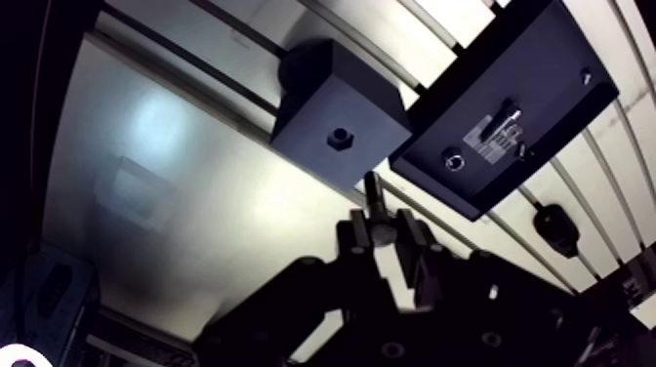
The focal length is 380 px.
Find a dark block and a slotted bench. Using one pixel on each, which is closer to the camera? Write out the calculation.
Dark block: pixel (322, 101), depth ~ 24.7 cm
Slotted bench: pixel (217, 52), depth ~ 29.5 cm
Comparison: 24.7 < 29.5
Answer: dark block
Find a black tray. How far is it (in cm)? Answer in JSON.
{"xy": [547, 60], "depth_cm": 27.0}
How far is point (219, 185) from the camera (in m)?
0.380
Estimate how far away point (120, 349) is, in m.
0.664
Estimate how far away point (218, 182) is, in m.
0.376
